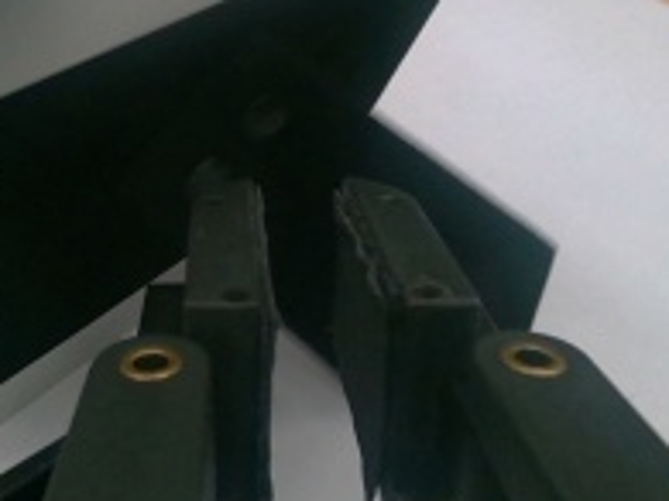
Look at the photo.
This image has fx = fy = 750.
From where the camera sits, does point 639,12 lie nearer than point 461,90? (yes/no) no
How far away from the viewer does point 612,56 sit (inches)? Leave out the unit. 14.7
Range to point 430,403 (inches)? Leave out the unit. 3.1
depth from camera for point 12,262
In inches, please. Leave out the unit. 5.5
